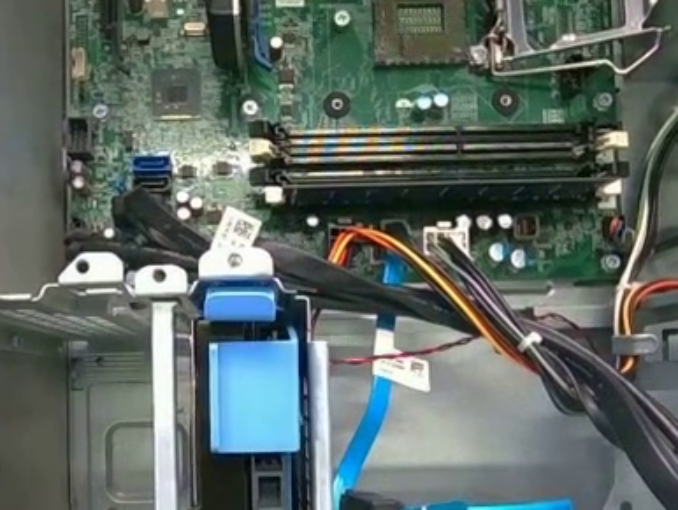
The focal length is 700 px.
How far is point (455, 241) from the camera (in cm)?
28.1
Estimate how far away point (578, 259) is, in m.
0.307
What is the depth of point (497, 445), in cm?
32.2
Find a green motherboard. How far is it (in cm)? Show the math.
Pixel: (362, 23)
Opposite edges: (69, 104), (617, 104)
Span in the image = 617 - 69 = 548 px
Physical span ~ 24.3 cm
Depth = focal length * physical span / span in the image = 700 * 24.3 / 548 = 31.0 cm
